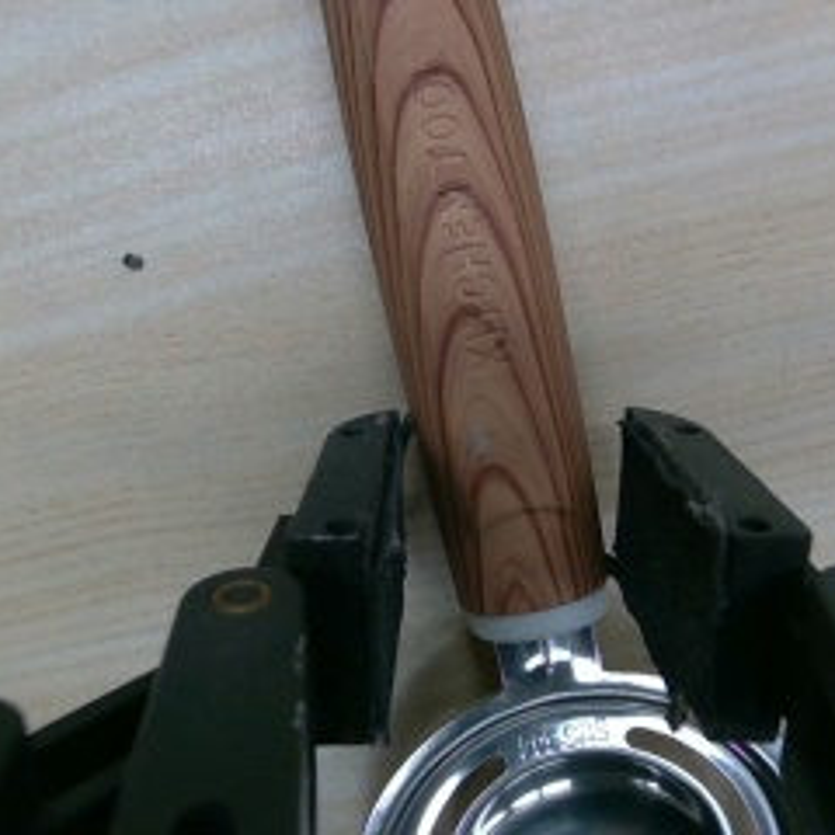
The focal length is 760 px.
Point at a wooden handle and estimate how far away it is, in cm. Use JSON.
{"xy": [422, 71], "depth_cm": 9.4}
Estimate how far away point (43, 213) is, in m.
0.108
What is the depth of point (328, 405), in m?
0.113
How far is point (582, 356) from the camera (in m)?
0.113
